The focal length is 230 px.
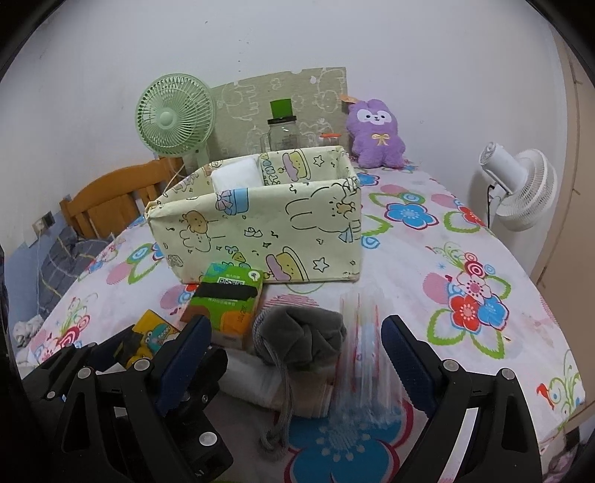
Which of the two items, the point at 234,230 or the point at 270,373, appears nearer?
the point at 270,373

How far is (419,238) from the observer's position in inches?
9.75

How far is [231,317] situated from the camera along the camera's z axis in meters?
0.156

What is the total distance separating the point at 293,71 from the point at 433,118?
0.437 metres

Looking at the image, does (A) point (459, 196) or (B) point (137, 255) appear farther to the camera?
(A) point (459, 196)

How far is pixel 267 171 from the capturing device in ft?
0.960

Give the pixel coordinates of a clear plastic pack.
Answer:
(360, 353)

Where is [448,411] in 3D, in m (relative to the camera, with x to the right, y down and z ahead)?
(0.043, 0.045, 0.042)

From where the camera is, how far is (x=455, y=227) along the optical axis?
25.7 cm

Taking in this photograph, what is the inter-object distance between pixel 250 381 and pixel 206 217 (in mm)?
128

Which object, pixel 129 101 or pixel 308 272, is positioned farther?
pixel 129 101

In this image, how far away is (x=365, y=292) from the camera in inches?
7.67

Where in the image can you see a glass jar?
(285, 130)

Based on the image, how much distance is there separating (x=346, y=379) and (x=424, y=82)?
2.465ft

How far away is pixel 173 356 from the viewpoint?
7.3cm

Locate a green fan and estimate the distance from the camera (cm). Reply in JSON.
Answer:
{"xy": [171, 115], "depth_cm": 38.1}

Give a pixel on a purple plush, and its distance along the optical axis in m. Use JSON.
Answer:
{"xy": [375, 134], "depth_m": 0.469}

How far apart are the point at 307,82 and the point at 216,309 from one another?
0.635 metres

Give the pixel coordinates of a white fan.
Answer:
(520, 190)

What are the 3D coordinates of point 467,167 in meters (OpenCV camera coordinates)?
(0.581, -0.296, 0.574)

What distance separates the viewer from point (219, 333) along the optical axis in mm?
149

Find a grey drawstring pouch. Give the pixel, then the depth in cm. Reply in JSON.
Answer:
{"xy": [301, 331], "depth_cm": 11.3}

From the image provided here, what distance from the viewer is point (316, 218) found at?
6.64 inches
